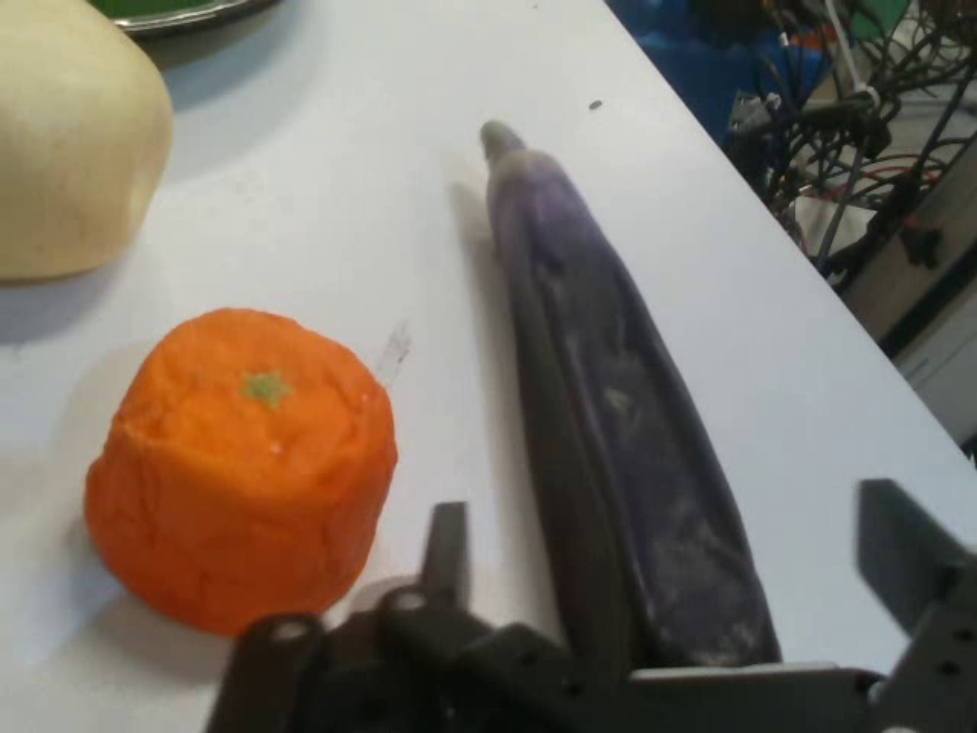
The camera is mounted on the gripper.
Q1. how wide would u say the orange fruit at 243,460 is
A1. 5.8 centimeters

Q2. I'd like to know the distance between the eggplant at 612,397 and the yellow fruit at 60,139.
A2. 14.5 centimeters

